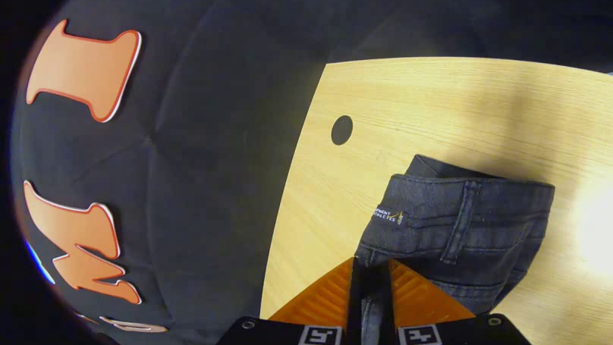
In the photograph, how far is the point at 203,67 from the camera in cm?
34.7

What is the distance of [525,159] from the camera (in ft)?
0.550

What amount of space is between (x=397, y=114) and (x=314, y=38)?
0.902 feet

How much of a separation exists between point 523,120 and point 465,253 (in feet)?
0.569

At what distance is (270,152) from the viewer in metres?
0.495

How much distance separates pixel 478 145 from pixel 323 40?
15.68 inches

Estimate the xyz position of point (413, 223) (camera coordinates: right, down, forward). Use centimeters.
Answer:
(7.5, 4.2, 15.7)

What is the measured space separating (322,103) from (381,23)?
0.867ft

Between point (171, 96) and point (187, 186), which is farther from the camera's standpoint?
point (187, 186)

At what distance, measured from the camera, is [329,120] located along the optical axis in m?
0.444

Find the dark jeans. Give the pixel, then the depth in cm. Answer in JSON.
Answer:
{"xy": [463, 229], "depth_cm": 14.1}

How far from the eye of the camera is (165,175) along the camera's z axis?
1.265 ft

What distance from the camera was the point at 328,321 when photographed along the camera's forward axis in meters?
0.079

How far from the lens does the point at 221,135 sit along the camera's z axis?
0.419m

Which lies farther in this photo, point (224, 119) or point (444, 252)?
point (224, 119)

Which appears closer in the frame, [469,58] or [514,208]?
[514,208]

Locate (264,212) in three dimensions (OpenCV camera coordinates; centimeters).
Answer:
(-9.9, 10.3, 54.5)

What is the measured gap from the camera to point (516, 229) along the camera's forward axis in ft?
0.411

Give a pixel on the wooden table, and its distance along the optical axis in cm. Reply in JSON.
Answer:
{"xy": [561, 115], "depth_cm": 13.1}
